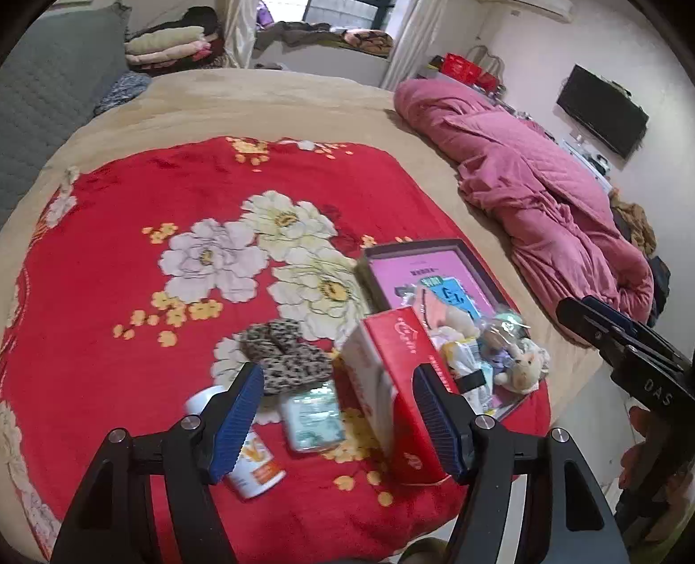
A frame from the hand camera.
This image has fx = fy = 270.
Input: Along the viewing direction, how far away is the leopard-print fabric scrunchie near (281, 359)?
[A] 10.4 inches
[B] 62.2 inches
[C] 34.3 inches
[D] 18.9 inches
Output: [A]
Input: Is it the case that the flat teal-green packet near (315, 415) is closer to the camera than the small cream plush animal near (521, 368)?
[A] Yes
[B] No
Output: [A]
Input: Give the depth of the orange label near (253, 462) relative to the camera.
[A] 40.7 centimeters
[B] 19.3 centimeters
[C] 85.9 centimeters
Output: [B]
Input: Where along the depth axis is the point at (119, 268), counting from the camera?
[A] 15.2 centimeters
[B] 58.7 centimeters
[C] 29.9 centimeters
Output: [C]
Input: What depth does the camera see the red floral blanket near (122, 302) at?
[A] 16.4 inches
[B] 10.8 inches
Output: [B]
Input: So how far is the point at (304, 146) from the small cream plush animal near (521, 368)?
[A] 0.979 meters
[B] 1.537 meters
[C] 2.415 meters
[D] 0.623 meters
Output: [D]
